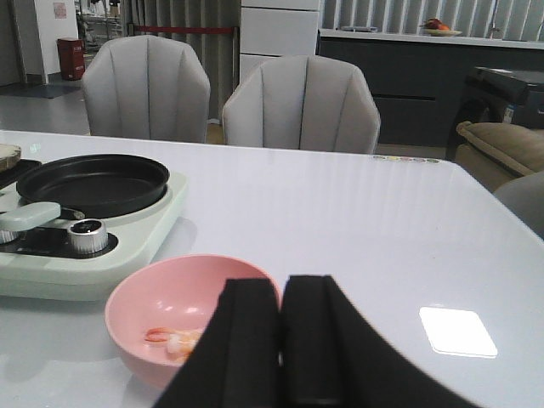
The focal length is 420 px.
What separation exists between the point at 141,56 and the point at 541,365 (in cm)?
170.8

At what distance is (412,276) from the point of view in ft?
1.582

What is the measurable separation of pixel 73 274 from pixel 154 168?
21.5 centimetres

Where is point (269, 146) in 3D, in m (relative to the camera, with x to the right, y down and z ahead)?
(0.000, -0.154, 1.352)

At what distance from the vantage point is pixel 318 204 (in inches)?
25.78

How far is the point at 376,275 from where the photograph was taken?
48.0 cm

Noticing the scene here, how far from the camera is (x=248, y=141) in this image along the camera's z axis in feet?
4.286

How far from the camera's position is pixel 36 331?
0.367 meters

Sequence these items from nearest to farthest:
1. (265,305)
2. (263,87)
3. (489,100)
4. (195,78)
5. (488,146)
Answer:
(265,305) → (263,87) → (488,146) → (195,78) → (489,100)

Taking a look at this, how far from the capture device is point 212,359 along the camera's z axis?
0.077 m

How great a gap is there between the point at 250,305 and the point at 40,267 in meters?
0.322

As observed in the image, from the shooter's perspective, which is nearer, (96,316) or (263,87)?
(96,316)

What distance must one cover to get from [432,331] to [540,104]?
1.556m

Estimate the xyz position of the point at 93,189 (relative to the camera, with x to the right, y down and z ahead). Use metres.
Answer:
(-0.216, -0.006, 0.517)

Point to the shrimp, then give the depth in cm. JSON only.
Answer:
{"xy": [175, 338], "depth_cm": 33.6}

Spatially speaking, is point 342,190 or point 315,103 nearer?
point 342,190

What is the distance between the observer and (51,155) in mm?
794

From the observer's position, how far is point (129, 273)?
0.376 meters

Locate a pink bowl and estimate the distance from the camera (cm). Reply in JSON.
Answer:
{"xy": [184, 320], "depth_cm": 36.8}
